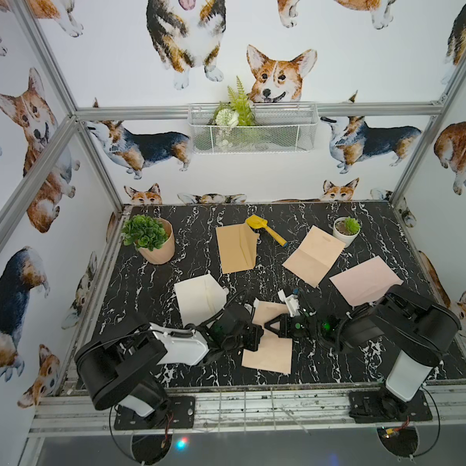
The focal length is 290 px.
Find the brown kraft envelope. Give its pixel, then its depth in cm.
(238, 243), 110.5 cm
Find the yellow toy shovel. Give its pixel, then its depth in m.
(257, 222), 1.151 m
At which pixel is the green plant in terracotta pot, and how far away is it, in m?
(154, 238), 0.929 m
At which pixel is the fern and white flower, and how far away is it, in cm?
(232, 114), 83.3 cm
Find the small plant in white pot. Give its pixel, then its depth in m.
(347, 228), 1.027 m
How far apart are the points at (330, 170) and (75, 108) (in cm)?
91.7
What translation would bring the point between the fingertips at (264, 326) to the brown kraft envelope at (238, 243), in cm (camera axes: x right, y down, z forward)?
-8.8, -24.5, 20.5
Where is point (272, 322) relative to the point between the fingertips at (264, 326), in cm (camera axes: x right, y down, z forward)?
2.2, -1.9, -2.3
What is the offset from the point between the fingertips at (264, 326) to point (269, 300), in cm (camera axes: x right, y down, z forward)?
1.9, -6.5, 5.9
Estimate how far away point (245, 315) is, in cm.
71.4
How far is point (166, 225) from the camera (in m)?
1.03
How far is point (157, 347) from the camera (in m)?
0.47
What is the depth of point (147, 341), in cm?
50.0
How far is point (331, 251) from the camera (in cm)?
106.5
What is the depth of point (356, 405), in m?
0.76
